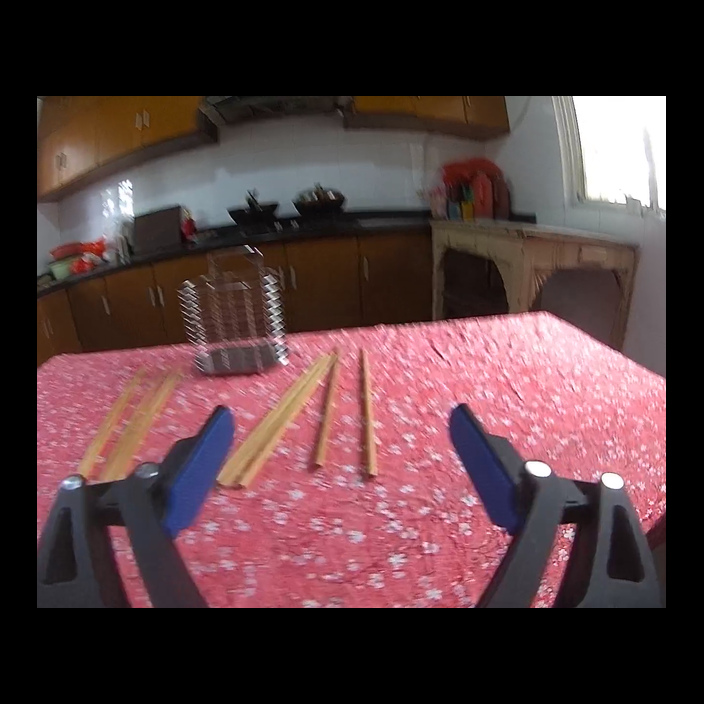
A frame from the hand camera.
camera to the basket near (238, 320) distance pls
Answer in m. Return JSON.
{"estimate_m": 0.407}
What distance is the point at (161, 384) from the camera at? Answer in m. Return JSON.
{"estimate_m": 0.387}
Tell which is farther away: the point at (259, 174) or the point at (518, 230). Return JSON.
{"estimate": "point at (259, 174)"}
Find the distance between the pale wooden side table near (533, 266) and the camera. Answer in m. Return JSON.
{"estimate_m": 0.796}
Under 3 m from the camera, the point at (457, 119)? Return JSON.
{"estimate": true}
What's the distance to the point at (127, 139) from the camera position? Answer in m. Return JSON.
{"estimate_m": 1.104}
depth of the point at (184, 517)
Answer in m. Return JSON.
{"estimate_m": 0.065}
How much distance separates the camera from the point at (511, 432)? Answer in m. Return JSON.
{"estimate_m": 0.277}
